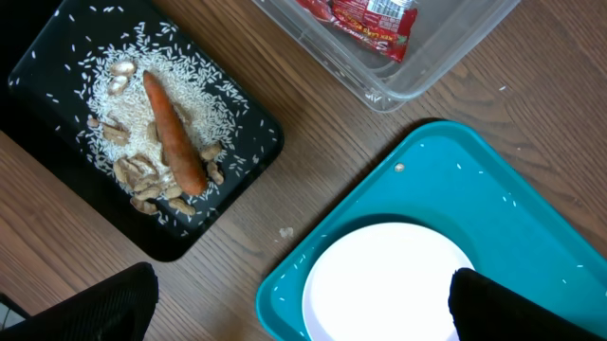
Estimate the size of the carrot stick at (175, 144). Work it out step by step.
Real size ≈ 13.3 cm
Edge pixels: (143, 73), (198, 194)
Apparent size = sqrt((198 - 143)^2 + (194 - 73)^2) = 133 px
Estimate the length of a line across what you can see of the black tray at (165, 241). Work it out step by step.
Real size ≈ 19.2 cm
Edge pixels: (54, 173), (182, 34)
Apparent size = sqrt((182 - 54)^2 + (173 - 34)^2) = 189 px
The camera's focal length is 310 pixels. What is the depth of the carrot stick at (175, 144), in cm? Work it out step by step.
Depth = focal length * real size / apparent size = 310 * 13.3 / 133 = 31.0 cm
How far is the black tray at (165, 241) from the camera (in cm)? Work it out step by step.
Depth = focal length * real size / apparent size = 310 * 19.2 / 189 = 31.5 cm
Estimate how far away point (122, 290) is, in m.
0.08
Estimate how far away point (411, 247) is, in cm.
32.3
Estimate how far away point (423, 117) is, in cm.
30.9
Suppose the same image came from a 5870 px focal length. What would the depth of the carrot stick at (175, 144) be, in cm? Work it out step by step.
Depth = focal length * real size / apparent size = 5870 * 13.3 / 133 = 587.0 cm
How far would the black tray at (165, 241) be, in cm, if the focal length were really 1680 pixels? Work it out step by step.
Depth = focal length * real size / apparent size = 1680 * 19.2 / 189 = 170.7 cm
